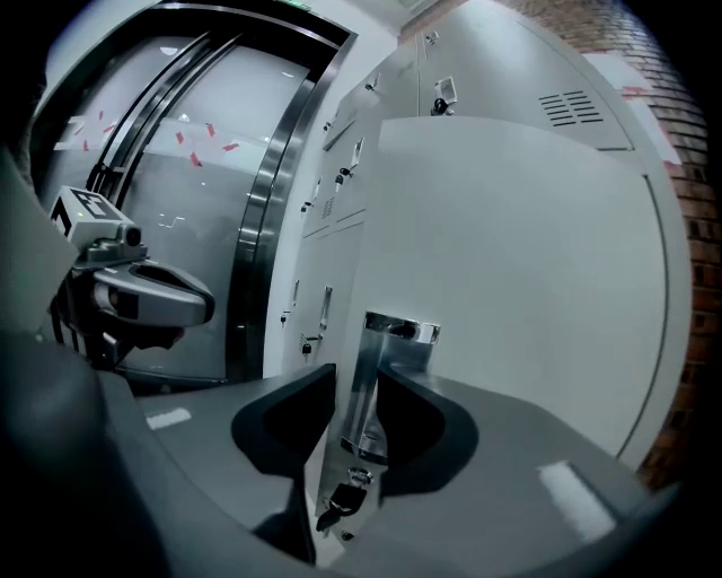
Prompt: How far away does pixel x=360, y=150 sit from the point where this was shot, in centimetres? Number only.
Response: 42.1

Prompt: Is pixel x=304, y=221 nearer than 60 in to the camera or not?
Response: yep

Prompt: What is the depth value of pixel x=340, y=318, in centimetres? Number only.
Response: 36.6

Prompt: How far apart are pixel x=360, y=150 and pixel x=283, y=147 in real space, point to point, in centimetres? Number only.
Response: 73.7

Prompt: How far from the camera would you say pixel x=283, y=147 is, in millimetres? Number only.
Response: 806

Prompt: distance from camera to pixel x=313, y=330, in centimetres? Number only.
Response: 47.4

